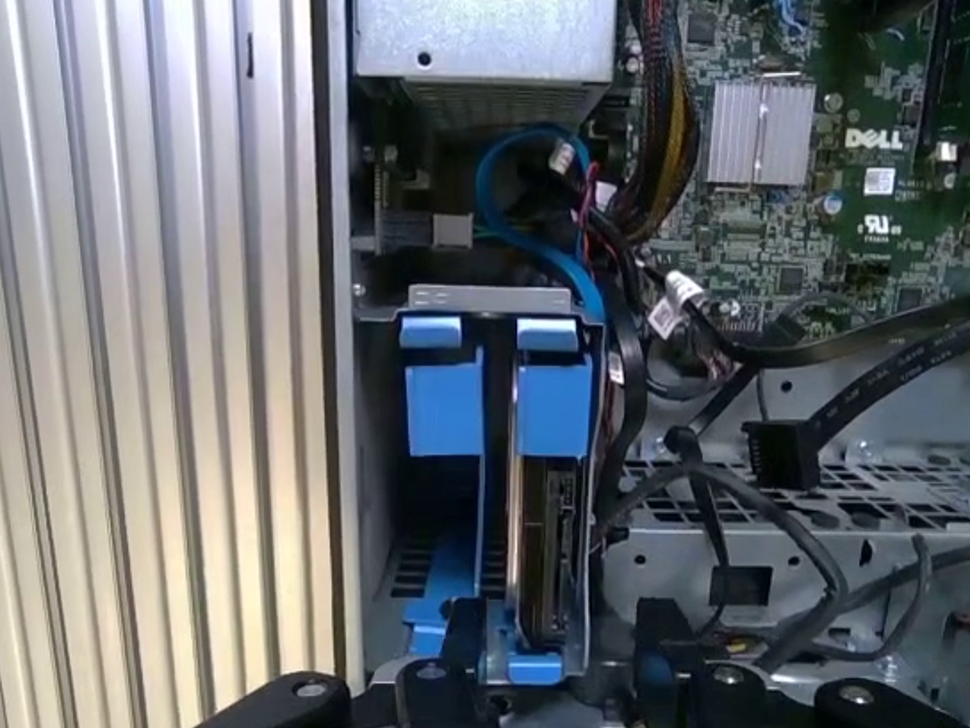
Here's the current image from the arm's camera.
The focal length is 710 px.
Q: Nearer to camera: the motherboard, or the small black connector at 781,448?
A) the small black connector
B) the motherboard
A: A
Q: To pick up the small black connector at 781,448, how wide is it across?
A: 0.5 inches
